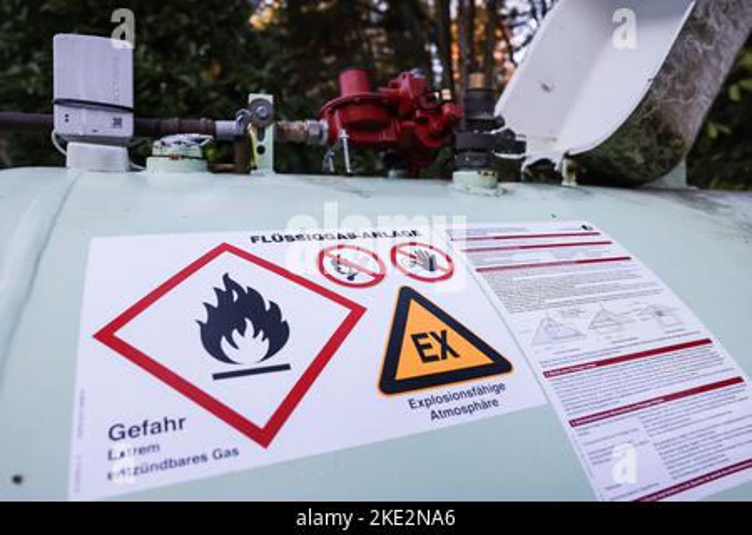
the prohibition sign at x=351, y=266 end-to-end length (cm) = 9.4
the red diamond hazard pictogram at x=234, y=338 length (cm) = 30.8
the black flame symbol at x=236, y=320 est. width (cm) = 11.5
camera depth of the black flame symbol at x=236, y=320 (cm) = 113.0
